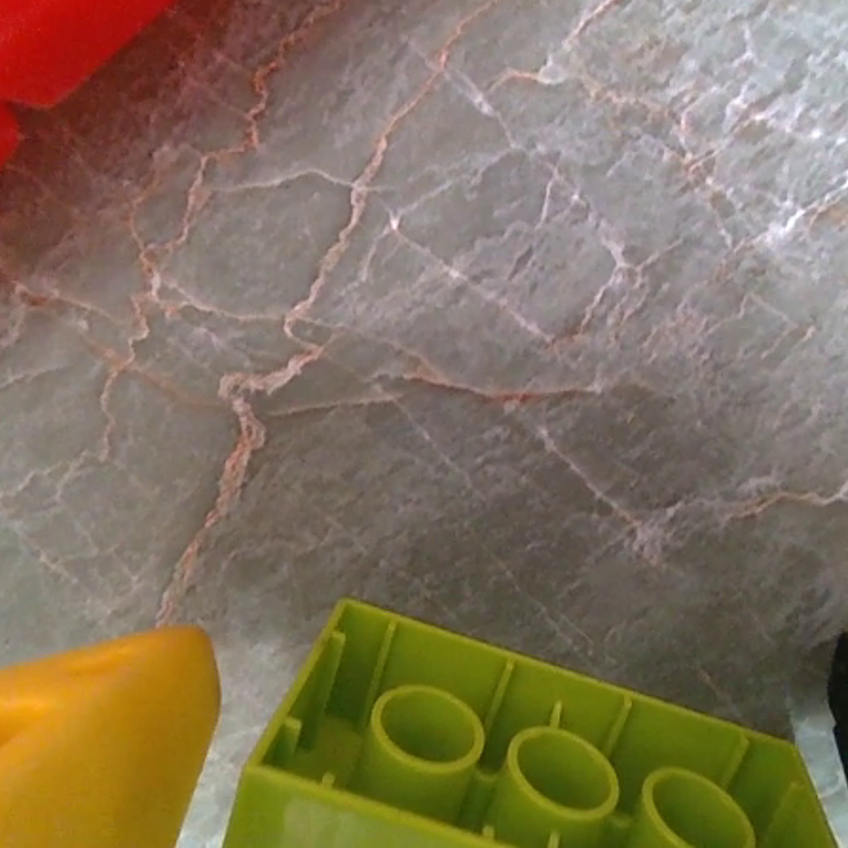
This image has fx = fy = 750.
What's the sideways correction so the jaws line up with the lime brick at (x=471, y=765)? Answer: Roughly 4 millimetres left.
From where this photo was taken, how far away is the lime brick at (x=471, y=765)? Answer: Its depth is about 75 millimetres.
